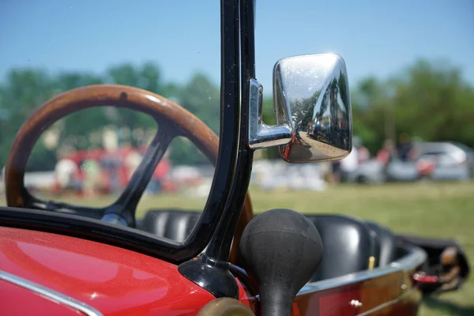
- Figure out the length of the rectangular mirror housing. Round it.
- 17 centimeters
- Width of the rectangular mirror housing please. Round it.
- 12 centimeters
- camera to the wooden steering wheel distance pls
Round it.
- 161 centimeters
